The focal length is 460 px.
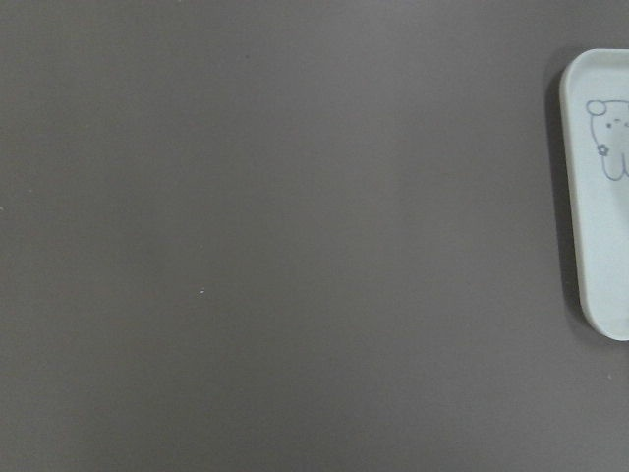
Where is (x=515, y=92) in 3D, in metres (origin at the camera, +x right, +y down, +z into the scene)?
(0.151, -0.109, 0.343)

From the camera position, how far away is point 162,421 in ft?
0.935

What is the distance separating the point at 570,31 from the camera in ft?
1.164

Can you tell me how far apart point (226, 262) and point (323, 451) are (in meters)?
0.143

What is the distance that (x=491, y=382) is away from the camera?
0.333 meters

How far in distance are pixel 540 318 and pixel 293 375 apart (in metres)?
0.190

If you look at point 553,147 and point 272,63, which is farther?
point 553,147

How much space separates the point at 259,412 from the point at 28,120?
230 millimetres

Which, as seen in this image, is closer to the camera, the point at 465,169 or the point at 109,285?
the point at 109,285

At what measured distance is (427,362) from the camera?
323 millimetres

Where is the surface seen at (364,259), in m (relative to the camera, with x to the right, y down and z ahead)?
(0.034, 0.014, 0.315)

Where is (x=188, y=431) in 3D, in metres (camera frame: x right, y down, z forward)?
(-0.080, 0.121, 0.288)

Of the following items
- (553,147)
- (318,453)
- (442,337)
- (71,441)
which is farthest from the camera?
(553,147)

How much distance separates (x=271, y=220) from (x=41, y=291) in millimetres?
145

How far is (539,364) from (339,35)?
27.9 centimetres

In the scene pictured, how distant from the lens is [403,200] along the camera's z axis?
12.68 inches

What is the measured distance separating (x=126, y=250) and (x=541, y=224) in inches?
11.60

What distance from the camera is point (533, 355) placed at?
13.43 inches

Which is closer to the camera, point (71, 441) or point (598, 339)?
point (71, 441)

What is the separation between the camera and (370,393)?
313 millimetres

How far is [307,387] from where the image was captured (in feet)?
0.999

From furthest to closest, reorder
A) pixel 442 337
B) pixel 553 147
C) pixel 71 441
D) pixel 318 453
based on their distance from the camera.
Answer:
pixel 553 147, pixel 442 337, pixel 318 453, pixel 71 441

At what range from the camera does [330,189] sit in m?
0.311
